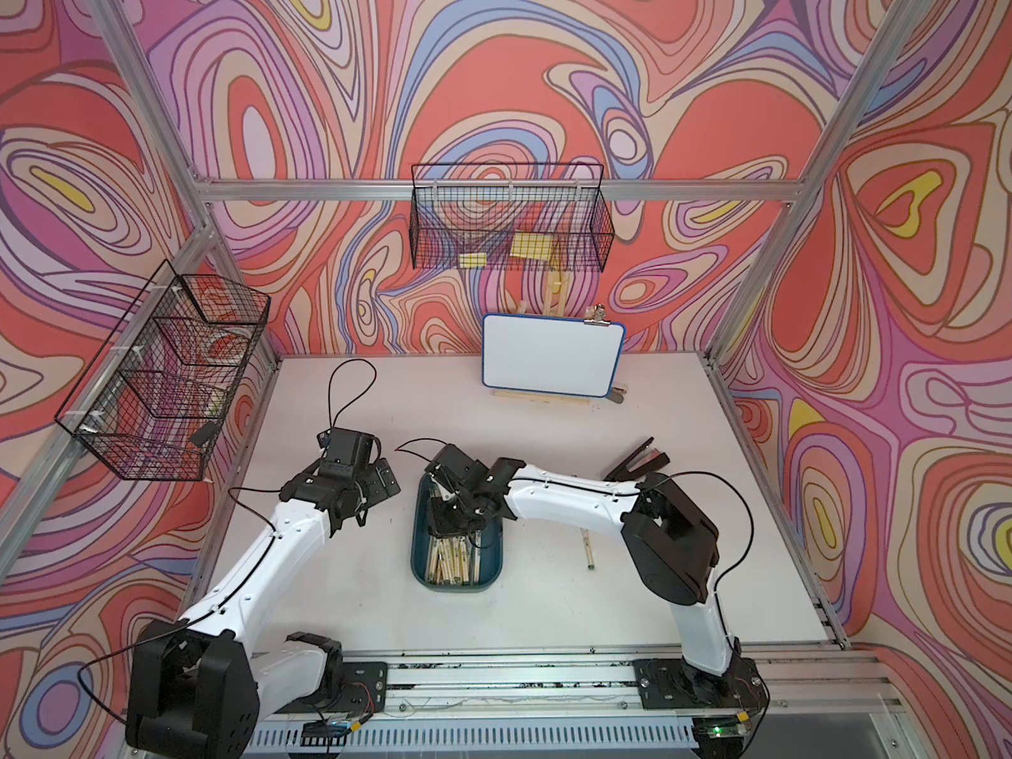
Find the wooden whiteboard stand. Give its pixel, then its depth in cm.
(555, 295), 93.6 cm
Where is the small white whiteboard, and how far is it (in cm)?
(560, 355), 99.9 cm
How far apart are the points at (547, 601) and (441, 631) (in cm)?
19.8
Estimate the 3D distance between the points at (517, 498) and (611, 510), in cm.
13.3
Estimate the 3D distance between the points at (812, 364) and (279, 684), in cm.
104.4
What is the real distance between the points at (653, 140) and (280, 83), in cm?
67.2
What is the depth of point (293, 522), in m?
0.536
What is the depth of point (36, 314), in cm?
59.2
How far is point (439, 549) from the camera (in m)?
0.864
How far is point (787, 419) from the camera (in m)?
0.981
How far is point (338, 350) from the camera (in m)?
1.251
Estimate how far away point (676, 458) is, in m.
1.015
